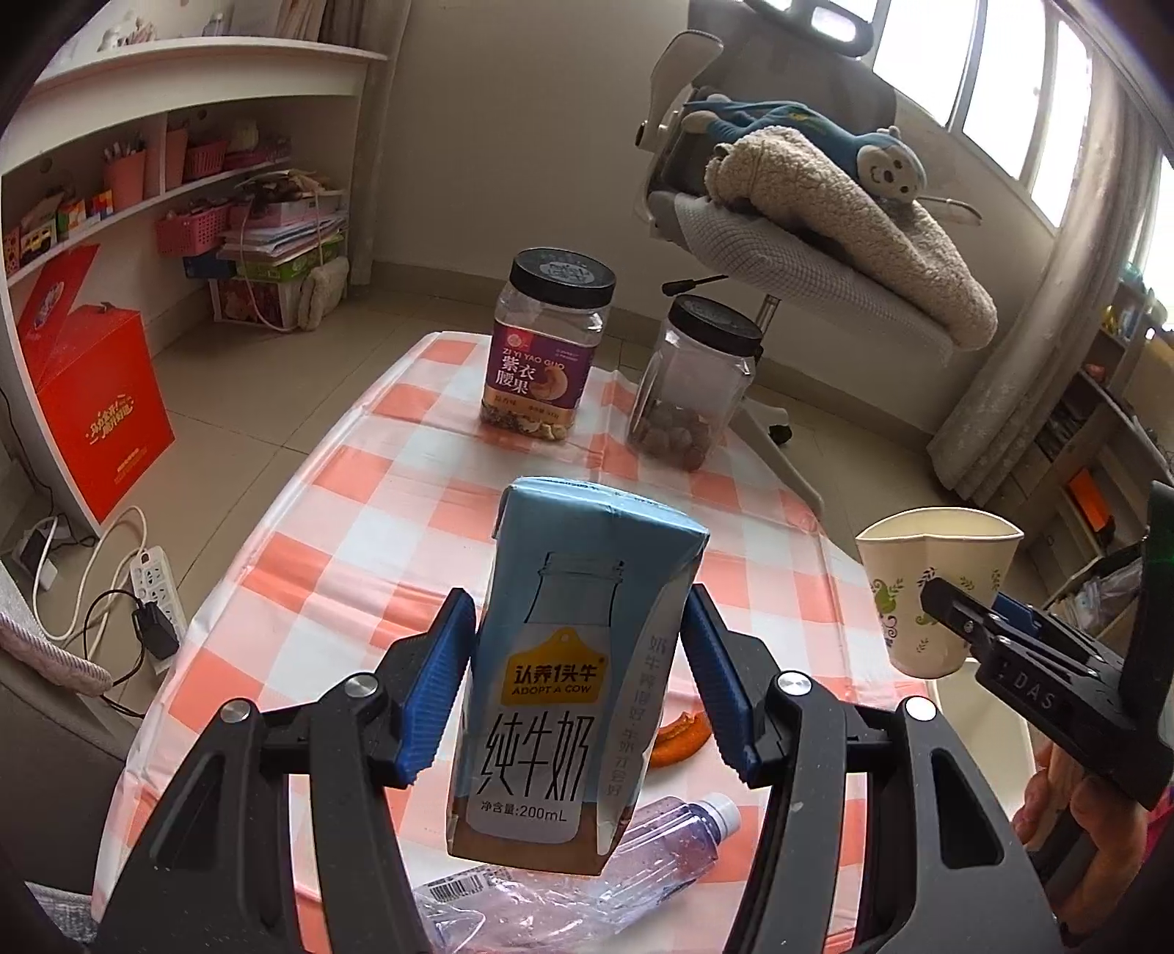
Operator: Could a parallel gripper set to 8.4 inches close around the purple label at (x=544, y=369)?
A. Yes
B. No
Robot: A.
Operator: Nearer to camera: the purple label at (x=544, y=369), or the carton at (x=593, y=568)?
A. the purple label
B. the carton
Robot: B.
